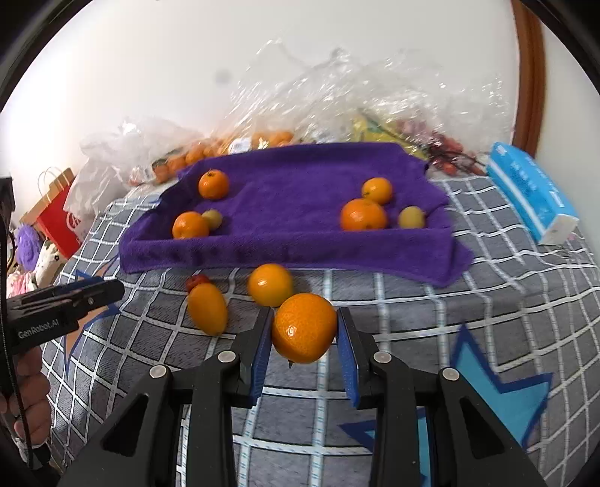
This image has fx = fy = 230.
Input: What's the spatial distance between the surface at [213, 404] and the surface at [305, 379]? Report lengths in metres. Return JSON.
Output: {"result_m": 0.10}
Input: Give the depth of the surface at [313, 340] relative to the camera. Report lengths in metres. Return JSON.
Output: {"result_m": 0.10}
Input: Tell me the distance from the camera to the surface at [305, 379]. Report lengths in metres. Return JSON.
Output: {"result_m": 0.14}
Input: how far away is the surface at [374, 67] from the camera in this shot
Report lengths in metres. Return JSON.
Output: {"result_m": 0.26}
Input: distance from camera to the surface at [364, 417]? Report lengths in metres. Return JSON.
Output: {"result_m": 0.11}
